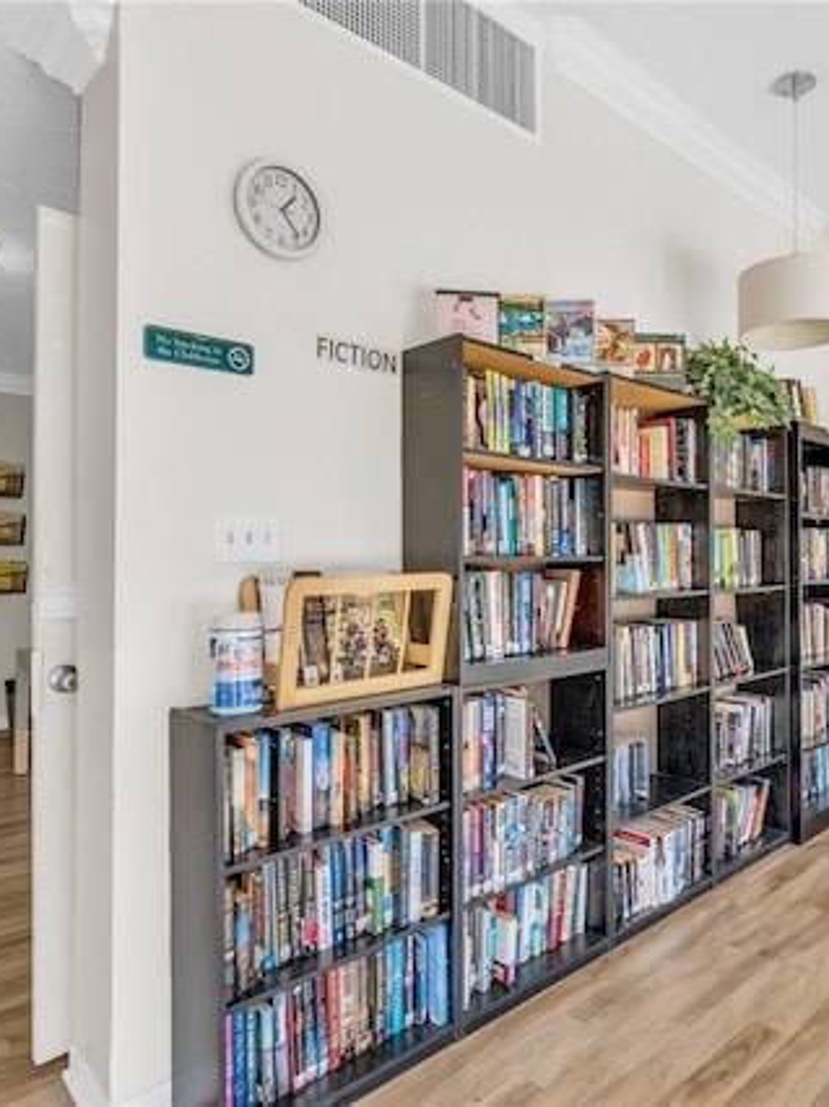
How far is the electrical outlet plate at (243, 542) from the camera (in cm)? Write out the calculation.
Opposite edges: (214, 539), (280, 539)
Physical size: about 16.1 cm
Size in pixels = 280 - 214 = 66 px
Focal length: about 780 px
Depth = focal length * physical size / size in pixels = 780 * 16.1 / 66 = 190.3 cm
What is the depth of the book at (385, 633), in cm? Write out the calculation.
Opposite edges: (391, 592), (385, 675)
Physical size: about 20.7 cm
Size in pixels = sqrt((391 - 385)^2 + (675 - 592)^2) = 83 px
Depth = focal length * physical size / size in pixels = 780 * 20.7 / 83 = 194.5 cm
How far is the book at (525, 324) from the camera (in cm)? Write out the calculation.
Opposite edges: (524, 293), (524, 353)
Physical size: about 17.8 cm
Size in pixels = 353 - 293 = 60 px
Depth = focal length * physical size / size in pixels = 780 * 17.8 / 60 = 231.4 cm
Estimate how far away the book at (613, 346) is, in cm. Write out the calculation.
Opposite edges: (616, 318), (616, 372)
Physical size: about 18.4 cm
Size in pixels = 372 - 318 = 54 px
Depth = focal length * physical size / size in pixels = 780 * 18.4 / 54 = 265.8 cm
